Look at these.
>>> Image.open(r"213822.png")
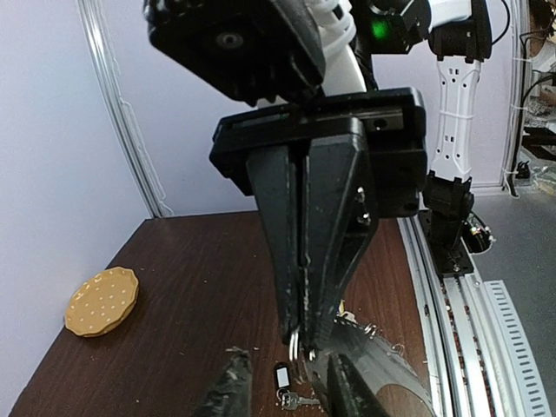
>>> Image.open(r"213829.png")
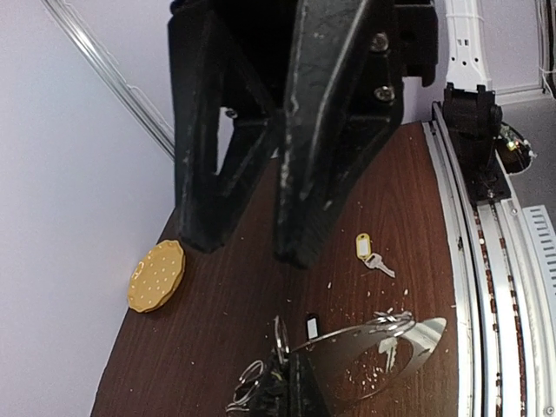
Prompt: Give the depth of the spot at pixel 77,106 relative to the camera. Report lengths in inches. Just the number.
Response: 22.7

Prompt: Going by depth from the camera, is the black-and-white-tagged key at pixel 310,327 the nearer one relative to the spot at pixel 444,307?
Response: No.

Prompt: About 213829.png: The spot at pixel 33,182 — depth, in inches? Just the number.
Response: 18.6

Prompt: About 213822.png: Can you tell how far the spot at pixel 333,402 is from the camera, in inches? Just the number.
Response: 2.5

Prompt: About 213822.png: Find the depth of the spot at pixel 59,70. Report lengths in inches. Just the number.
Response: 19.2

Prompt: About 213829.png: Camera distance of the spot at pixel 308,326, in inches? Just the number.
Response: 15.7

